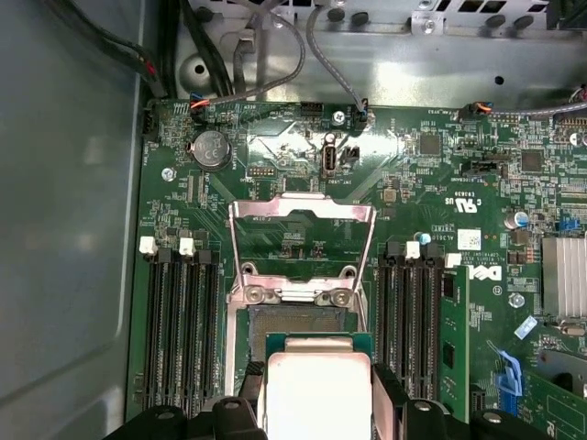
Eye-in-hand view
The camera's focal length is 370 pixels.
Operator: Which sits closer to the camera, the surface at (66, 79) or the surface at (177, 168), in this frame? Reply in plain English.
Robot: The surface at (66, 79), it seems.
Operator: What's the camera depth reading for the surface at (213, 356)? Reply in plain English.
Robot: Looks like 19.5 centimetres.
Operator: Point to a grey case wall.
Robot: (64, 230)
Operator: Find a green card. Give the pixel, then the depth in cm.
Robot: (454, 340), 17.8 centimetres
